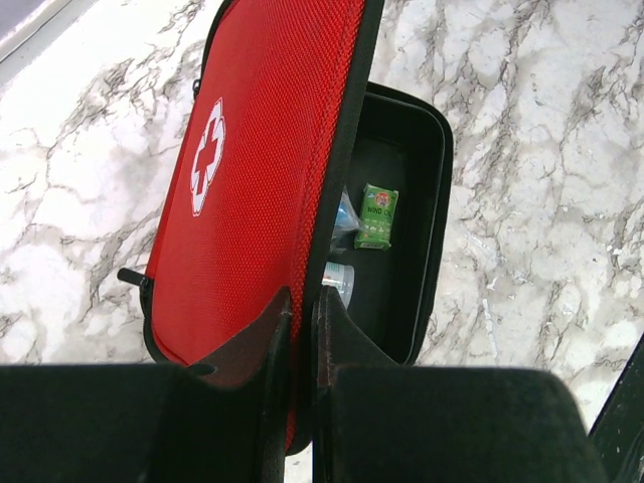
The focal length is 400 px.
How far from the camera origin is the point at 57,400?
0.03 meters

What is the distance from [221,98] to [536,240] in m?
0.38

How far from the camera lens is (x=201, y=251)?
184 mm

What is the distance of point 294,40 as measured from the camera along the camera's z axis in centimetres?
14.8

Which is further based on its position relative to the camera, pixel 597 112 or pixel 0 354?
pixel 597 112

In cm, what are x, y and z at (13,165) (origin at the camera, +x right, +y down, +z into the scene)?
(-30.9, -8.0, 38.6)

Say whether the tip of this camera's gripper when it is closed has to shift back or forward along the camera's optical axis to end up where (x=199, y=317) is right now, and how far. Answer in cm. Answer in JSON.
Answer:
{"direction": "forward", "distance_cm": 2.9}

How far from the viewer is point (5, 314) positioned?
14.34 inches

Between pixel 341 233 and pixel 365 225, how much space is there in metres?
0.03

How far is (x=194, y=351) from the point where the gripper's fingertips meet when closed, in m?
0.07

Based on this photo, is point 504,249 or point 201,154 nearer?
point 201,154

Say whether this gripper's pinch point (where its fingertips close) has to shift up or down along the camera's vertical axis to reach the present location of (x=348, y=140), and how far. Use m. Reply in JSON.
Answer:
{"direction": "up", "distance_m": 0.053}

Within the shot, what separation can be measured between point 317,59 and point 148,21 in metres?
0.39

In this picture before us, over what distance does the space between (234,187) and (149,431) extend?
0.14 metres

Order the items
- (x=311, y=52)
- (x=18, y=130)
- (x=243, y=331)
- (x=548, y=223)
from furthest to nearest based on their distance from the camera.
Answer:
(x=548, y=223)
(x=18, y=130)
(x=311, y=52)
(x=243, y=331)

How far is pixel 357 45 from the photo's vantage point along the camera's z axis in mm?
128

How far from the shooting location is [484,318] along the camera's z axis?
0.42 meters

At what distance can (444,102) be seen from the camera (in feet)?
1.49

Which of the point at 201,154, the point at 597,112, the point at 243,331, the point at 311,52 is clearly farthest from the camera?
the point at 597,112

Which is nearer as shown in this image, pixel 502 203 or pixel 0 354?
pixel 0 354

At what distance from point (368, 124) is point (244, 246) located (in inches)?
11.03

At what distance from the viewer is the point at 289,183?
13.7 centimetres

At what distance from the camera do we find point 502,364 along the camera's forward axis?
41.6 cm

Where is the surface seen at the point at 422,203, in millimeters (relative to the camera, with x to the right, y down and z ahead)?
(92, -41, 376)

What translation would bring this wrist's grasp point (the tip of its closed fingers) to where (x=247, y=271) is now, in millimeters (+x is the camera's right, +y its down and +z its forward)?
(-23, -9, 0)

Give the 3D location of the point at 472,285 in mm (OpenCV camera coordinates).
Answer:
(158, 41, 425)

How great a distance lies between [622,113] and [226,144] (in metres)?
0.53
